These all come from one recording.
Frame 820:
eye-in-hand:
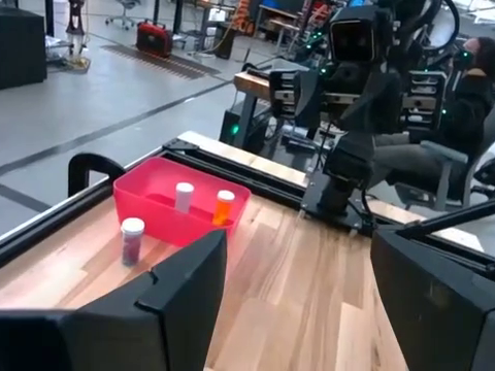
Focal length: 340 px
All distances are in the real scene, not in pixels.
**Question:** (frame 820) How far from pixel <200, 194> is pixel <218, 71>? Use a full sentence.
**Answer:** Measured point to point, pixel <218, 71> and pixel <200, 194> are 475.5 cm apart.

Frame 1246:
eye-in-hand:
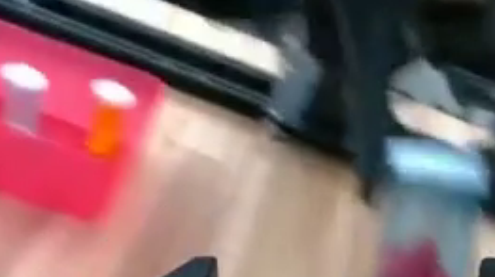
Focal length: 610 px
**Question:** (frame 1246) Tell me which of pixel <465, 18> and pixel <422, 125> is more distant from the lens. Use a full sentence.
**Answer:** Checking pixel <465, 18> against pixel <422, 125>, the farther from the camera turns out to be pixel <422, 125>.

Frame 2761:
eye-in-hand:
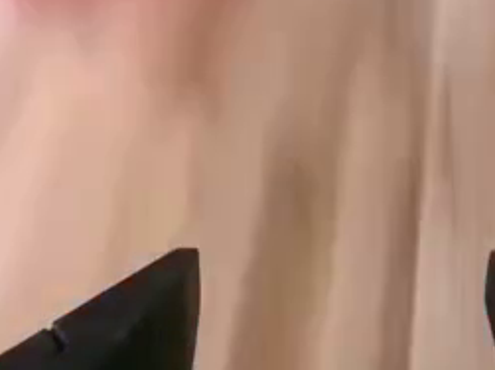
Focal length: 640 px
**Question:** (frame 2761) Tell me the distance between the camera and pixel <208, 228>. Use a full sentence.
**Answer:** Pixel <208, 228> sits 33.1 cm from the camera.

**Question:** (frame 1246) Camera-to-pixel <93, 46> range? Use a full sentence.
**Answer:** From where the picture was taken, pixel <93, 46> is about 65.0 cm away.

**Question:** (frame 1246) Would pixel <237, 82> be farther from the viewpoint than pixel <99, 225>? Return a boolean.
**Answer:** True

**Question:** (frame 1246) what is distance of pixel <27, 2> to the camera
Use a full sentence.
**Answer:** Pixel <27, 2> sits 66.9 cm from the camera.

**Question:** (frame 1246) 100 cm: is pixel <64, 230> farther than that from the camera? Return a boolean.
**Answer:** False

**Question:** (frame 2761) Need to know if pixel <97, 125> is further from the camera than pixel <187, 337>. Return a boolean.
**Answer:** True

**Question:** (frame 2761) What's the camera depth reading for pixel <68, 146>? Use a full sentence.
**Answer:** Looking through the camera, pixel <68, 146> is about 36.8 cm away.

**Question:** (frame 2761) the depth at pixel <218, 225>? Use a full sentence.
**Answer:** From the lens, pixel <218, 225> is about 33.0 cm away.

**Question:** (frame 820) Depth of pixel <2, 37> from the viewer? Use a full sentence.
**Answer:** Pixel <2, 37> appears at a camera distance of 273.1 cm.

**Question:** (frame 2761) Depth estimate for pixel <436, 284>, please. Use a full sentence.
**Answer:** Pixel <436, 284> appears at a camera distance of 29.5 cm.

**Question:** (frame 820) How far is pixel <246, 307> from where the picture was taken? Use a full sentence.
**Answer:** Along the camera's viewing axis, pixel <246, 307> is 43.8 cm out.

